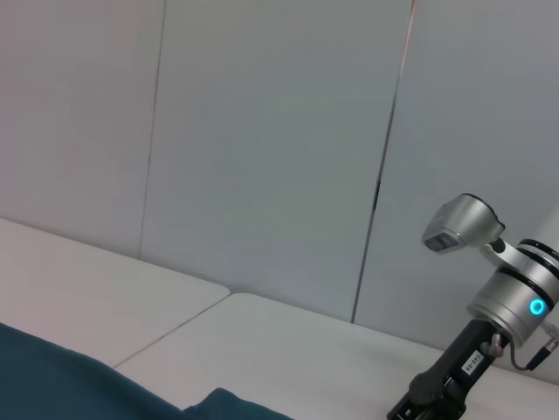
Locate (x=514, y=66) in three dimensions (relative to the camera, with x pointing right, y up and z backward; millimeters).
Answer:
(307, 186, -684)

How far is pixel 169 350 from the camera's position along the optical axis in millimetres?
627

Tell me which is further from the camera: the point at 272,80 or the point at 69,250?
the point at 69,250

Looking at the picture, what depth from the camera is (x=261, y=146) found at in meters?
0.822

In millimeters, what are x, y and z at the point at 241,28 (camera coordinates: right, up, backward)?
(-49, 279, -808)

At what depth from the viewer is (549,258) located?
50.8 cm

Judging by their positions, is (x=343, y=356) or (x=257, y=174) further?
(x=257, y=174)

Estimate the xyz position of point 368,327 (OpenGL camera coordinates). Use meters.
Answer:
(0.141, -0.170, -0.796)

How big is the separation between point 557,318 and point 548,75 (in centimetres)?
31.1

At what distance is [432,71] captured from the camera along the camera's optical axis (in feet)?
2.361

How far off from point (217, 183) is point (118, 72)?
0.256 meters

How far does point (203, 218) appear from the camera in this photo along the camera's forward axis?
876 millimetres

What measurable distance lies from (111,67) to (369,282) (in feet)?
1.809

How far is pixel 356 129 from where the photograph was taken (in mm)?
766

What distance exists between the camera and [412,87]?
2.400 feet

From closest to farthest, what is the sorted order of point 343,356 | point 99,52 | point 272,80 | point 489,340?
point 489,340 → point 343,356 → point 272,80 → point 99,52

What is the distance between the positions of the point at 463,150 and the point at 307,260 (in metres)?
0.274

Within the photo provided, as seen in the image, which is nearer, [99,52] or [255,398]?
[255,398]

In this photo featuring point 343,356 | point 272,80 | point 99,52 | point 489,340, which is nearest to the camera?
point 489,340

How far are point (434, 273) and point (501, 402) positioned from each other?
189mm

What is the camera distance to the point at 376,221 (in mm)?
775

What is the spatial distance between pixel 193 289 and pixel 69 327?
0.226m

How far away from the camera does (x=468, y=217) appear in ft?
1.716
